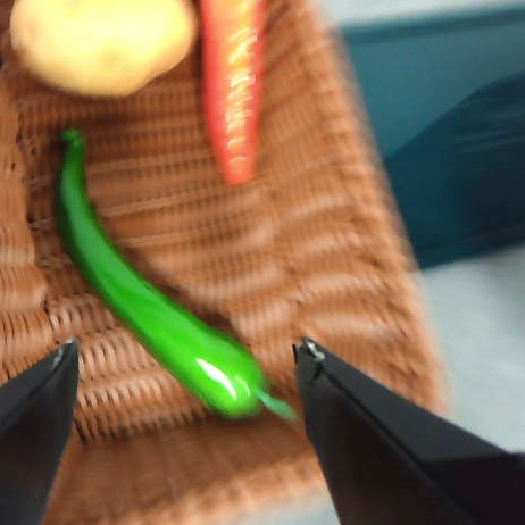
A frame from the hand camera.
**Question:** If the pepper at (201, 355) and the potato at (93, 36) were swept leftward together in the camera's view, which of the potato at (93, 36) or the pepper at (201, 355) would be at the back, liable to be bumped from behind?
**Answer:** the pepper

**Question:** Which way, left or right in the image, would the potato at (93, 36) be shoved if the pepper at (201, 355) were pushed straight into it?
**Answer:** left

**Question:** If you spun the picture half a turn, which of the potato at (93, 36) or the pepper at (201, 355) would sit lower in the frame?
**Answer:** the potato

